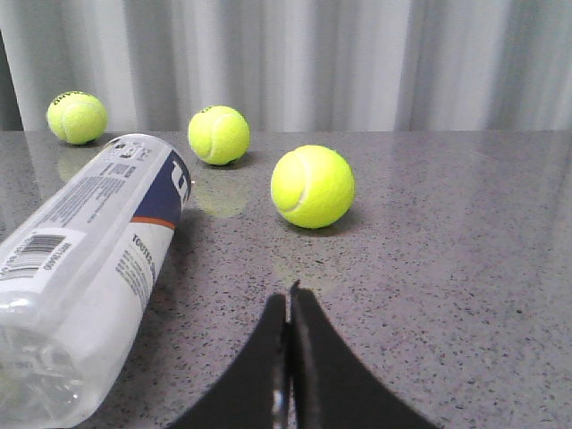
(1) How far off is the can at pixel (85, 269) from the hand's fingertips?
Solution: 109 mm
